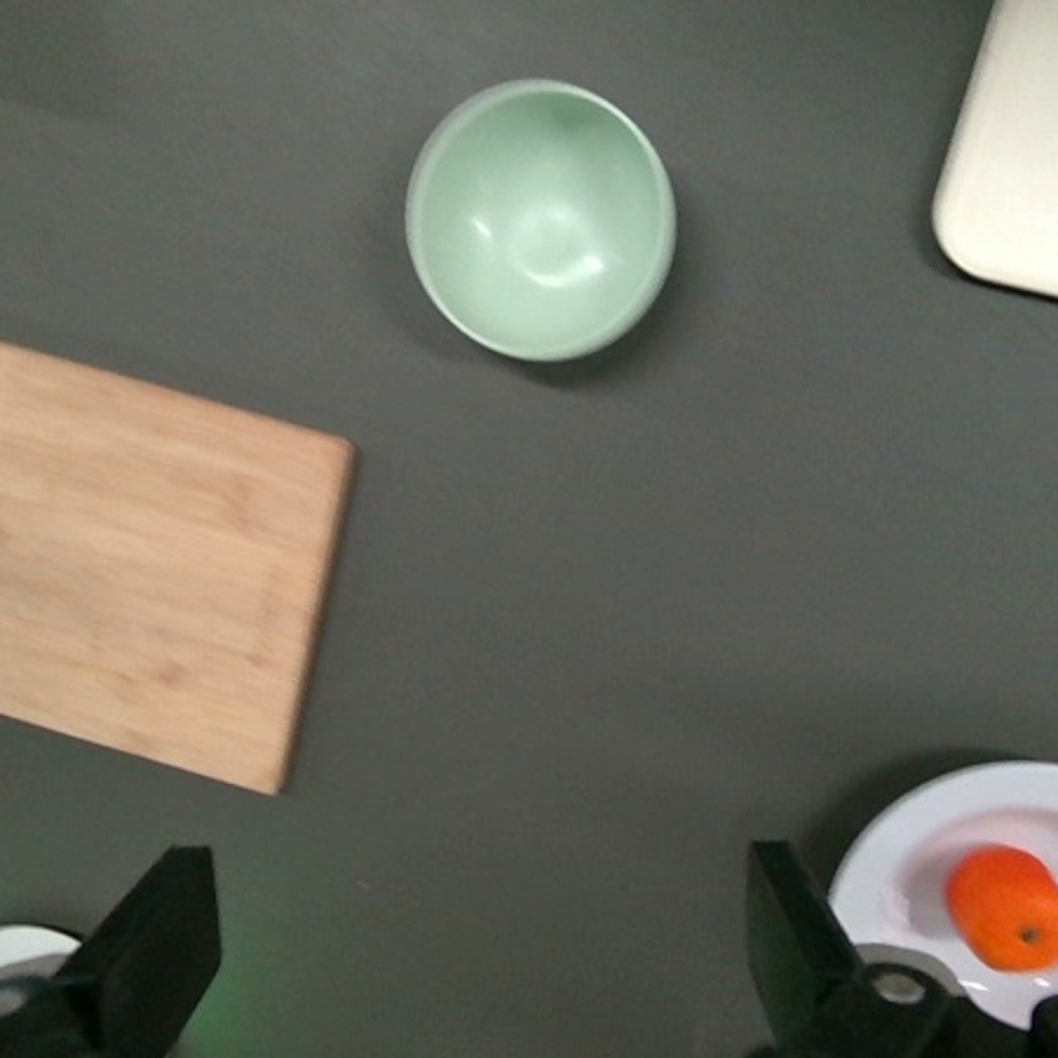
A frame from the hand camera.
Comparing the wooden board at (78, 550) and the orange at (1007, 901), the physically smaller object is the orange.
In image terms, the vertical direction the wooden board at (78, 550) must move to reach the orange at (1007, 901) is down.
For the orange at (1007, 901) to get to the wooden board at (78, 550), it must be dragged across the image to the left.
